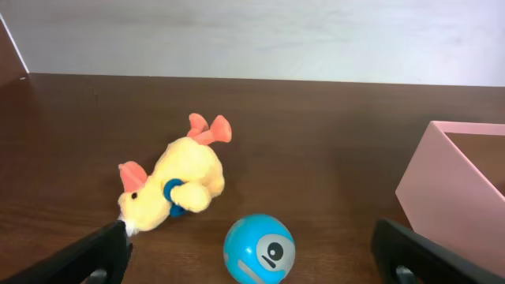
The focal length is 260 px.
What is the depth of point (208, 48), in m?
0.568
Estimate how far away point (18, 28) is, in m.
0.563
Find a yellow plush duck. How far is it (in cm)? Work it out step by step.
Pixel: (185, 182)
Edges: (120, 216), (230, 138)
Span in the image = sqrt((230 - 120)^2 + (216 - 138)^2) = 135 px
Actual span ≈ 13.2 cm
Depth = focal length * actual span / span in the image = 260 * 13.2 / 135 = 25.4 cm
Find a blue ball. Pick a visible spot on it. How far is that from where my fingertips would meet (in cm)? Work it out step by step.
Where the fingertips would meet: at (250, 233), depth ≈ 9.5 cm
Blue ball: at (258, 252), depth ≈ 18.6 cm
Forward = object depth - fingertip depth = 18.6 - 9.5 = 9.1 cm
Right of the fingertips ≈ 0.5 cm
Down from the fingertips ≈ 4.6 cm
Total distance = sqrt(forward^2 + right^2 + down^2) = sqrt(9.1^2 + 0.5^2 + 4.6^2) = 10.2 cm
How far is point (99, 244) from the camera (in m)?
0.078
